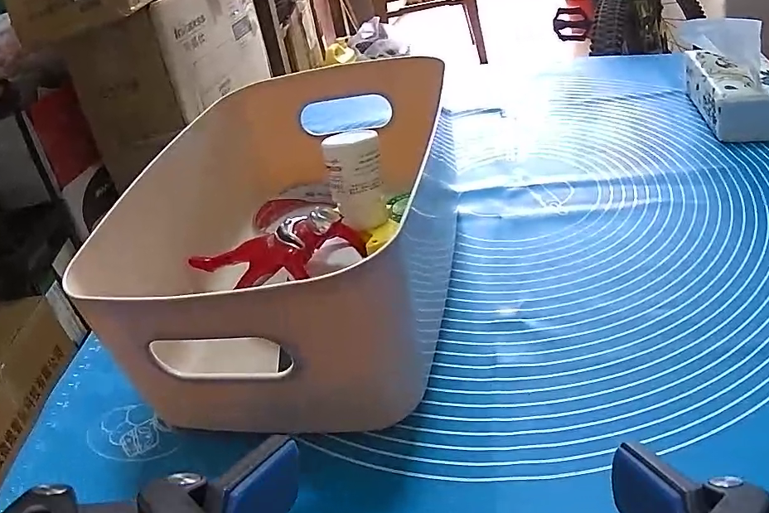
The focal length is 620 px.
(1) Which border of the frame, left or right, lies nearest the tissue box seen at <737, 109>?
Solution: right
(2) Discarding the one that sits lower in the picture, which of the bicycle seen at <631, 4> or the white bottle seen at <350, 154> is kept?
Solution: the bicycle
(3) Suppose this photo were printed on window glass so it reads correctly from indoors. Seen from outdoors, is the bicycle seen at <631, 4> to the left or right of the white bottle seen at <350, 154>?
Solution: left
(4) With y growing downward, would a filter keeping objects whose y is smaller than the y of the white bottle seen at <350, 154> keep the bicycle seen at <631, 4>?
Solution: yes
(5) If the bicycle seen at <631, 4> were nudged slightly to the right from the camera's view, would the bicycle seen at <631, 4> and the white bottle seen at <350, 154> end up closer together or further apart?
Solution: further apart
